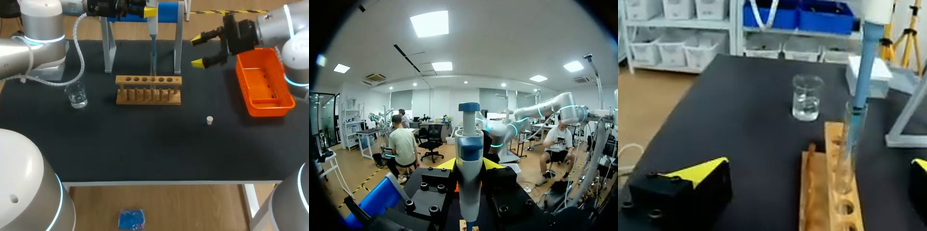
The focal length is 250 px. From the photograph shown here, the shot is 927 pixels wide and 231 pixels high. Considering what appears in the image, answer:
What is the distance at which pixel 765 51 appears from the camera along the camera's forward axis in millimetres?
2052

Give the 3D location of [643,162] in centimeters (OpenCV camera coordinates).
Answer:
(-24.3, 9.4, 42.6)

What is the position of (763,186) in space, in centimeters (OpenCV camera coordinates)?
(-1.8, 11.5, 40.3)

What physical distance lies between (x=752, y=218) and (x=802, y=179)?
0.11 metres

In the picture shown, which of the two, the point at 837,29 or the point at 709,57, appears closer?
the point at 837,29

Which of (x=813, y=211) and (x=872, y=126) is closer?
(x=813, y=211)

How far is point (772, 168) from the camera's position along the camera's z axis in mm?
436

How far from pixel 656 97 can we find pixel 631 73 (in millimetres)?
630

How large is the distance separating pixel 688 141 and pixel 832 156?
28.9 cm

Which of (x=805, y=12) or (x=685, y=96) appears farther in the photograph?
(x=805, y=12)

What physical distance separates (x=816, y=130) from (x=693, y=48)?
1.77 metres

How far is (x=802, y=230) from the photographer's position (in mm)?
322

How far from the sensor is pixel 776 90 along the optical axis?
0.66 metres

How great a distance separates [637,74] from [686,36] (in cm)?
67.7

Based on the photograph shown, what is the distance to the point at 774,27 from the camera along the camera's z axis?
1807 mm

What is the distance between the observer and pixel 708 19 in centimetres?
198.4

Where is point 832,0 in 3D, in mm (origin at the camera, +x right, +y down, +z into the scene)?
(554, -1090, 2175)

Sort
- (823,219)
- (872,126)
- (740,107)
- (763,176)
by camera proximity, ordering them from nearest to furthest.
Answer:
1. (823,219)
2. (763,176)
3. (872,126)
4. (740,107)

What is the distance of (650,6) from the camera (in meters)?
1.98

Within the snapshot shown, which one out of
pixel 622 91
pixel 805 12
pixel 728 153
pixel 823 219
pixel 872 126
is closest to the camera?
pixel 823 219

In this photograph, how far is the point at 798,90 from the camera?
0.52 meters

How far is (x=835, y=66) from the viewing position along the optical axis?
2.574 ft

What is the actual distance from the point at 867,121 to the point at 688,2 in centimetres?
187.3
